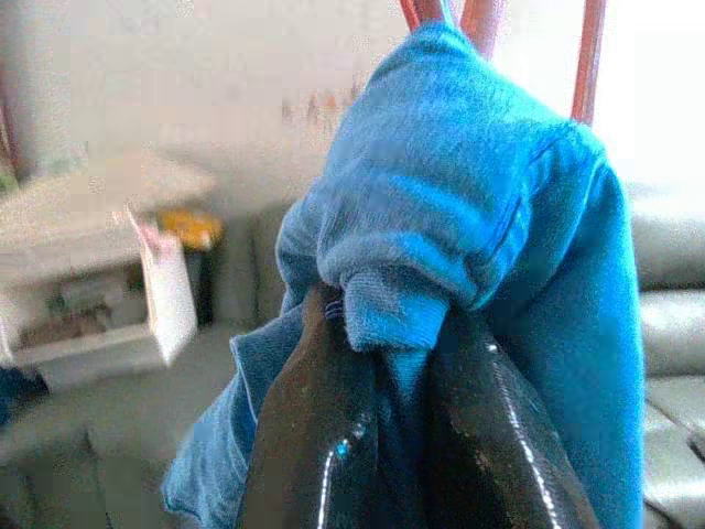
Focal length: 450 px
* **deeper of point (503, 375) and point (637, 365):** point (637, 365)
* **point (377, 470)/point (402, 125) closer to camera:** point (377, 470)
* **point (486, 241) compared to point (1, 259), nearer:** point (486, 241)
* **camera depth of point (365, 341):** 6.4 centimetres
* **distance point (402, 125) to point (1, 259):** 118.2 centimetres
